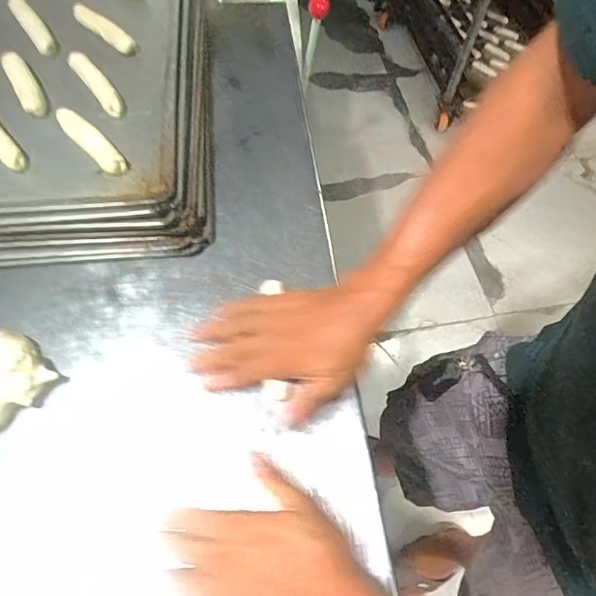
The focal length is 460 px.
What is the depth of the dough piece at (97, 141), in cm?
45.5
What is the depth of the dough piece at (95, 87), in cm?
49.6
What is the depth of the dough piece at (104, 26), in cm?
54.3
